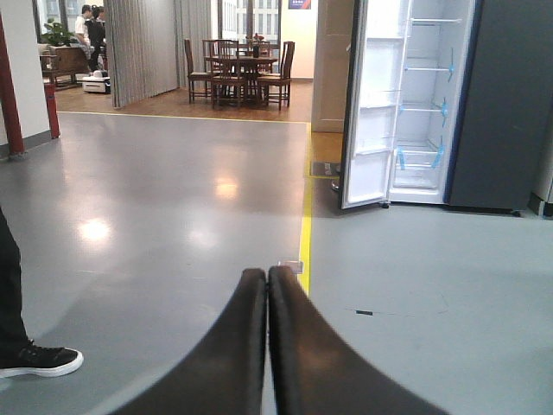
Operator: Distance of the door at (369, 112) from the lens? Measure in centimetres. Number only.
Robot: 246.2
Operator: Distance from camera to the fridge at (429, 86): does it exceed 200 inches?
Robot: nope
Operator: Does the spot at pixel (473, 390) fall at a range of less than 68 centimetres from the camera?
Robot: nope
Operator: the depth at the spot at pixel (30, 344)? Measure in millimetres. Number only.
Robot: 1347
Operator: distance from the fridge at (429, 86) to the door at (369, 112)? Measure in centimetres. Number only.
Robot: 82.7
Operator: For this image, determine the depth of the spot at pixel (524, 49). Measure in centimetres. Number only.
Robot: 240.2
